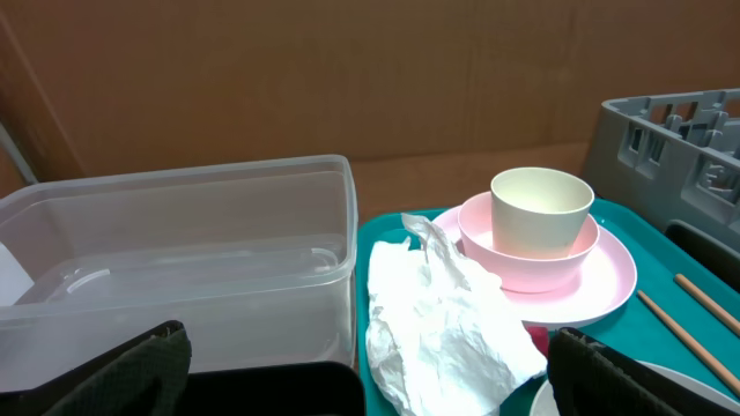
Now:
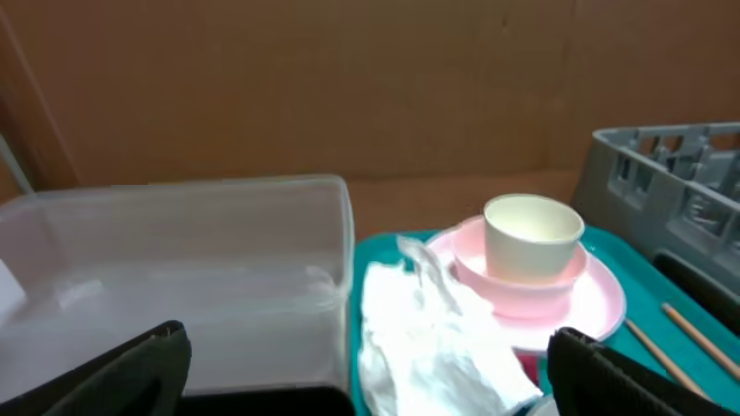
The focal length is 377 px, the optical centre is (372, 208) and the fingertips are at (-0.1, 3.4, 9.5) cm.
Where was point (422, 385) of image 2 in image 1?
[430, 360]
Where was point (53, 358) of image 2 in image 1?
[60, 343]
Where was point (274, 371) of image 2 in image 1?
[281, 350]
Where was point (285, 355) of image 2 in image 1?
[290, 334]
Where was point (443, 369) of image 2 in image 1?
[451, 344]
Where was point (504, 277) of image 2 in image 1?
[512, 252]
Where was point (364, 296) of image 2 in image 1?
[370, 274]
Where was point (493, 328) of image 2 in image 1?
[501, 303]
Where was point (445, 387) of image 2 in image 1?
[454, 362]
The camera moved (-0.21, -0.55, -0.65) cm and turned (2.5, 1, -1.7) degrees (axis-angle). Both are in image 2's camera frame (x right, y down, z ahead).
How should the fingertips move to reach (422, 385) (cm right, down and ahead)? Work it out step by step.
Same point in image 1: (430, 360)
Lens distortion: small
Corrected for the turn = (430, 360) rotated by (-2.5, -1, 1.7) degrees = (419, 381)
Disparity in y = 381 - 385 = -4 px, too small to triangulate
Depth ~ 24.6 cm
Right of the camera = (x - centre x) * depth / focal length = (422 - 372) * 24.6 / 377 = 3.3 cm
Down from the camera = (y - centre y) * depth / focal length = (385 - 208) * 24.6 / 377 = 11.5 cm
From the fingertips = (right, down, depth) - fingertips = (3.3, 11.5, 24.6) - (-0.1, 3.4, 9.5) = (3.4, 8.1, 15.1) cm
Between the fingers? no
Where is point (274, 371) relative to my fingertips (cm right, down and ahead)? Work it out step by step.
Same point in image 1: (281, 350)
Lens distortion: small
Corrected for the turn = (281, 350) rotated by (-2.5, -1, 1.7) degrees = (268, 367)
Disparity in x = 268 - 274 = -6 px, too small to triangulate
Depth ~ 25.9 cm
Right of the camera = (x - centre x) * depth / focal length = (274 - 372) * 25.9 / 377 = -6.7 cm
Down from the camera = (y - centre y) * depth / focal length = (371 - 208) * 25.9 / 377 = 11.2 cm
From the fingertips = (right, down, depth) - fingertips = (-6.7, 11.2, 25.9) - (-0.1, 3.4, 9.5) = (-6.6, 7.8, 16.4) cm
Between the fingers? no
